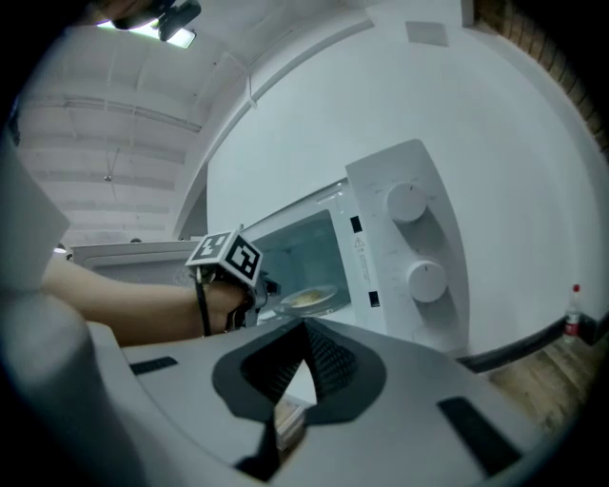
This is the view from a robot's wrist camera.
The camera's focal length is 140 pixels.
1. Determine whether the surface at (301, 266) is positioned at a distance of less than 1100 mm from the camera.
yes
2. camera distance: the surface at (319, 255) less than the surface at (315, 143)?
yes
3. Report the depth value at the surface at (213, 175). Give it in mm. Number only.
1328
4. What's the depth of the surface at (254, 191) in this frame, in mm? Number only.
868
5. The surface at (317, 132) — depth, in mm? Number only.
598
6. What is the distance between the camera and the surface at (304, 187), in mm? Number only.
647
